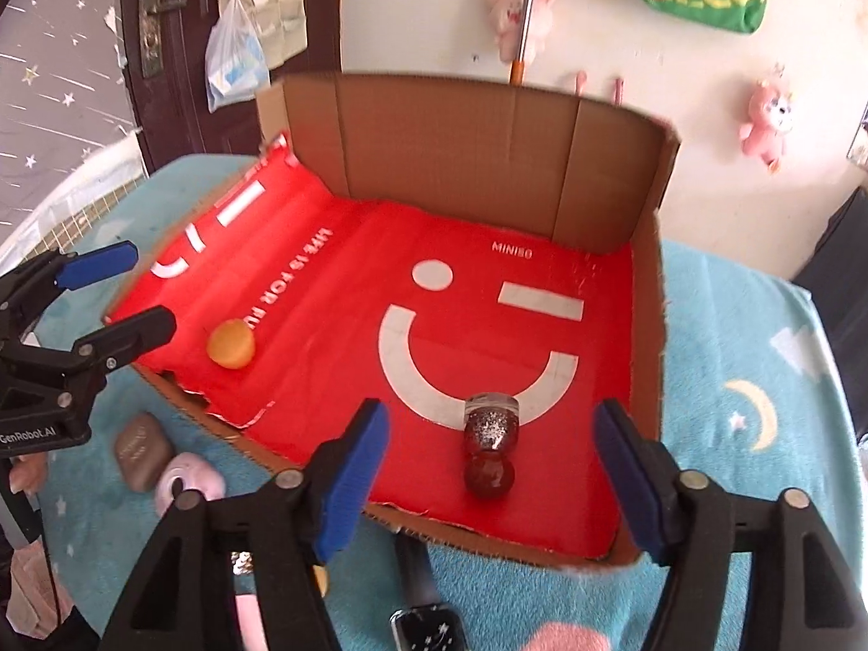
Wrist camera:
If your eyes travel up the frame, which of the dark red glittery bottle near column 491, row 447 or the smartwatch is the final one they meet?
the dark red glittery bottle
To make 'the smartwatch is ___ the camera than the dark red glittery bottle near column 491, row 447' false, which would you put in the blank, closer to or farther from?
farther from
